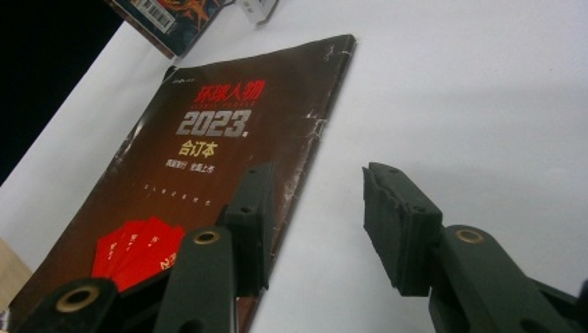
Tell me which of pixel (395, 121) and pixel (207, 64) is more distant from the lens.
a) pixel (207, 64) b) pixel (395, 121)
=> a
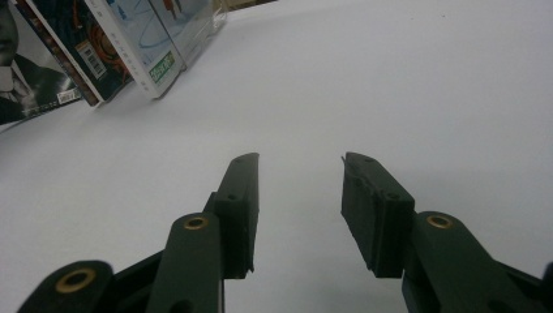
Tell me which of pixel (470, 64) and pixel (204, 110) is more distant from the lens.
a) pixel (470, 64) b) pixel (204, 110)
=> b
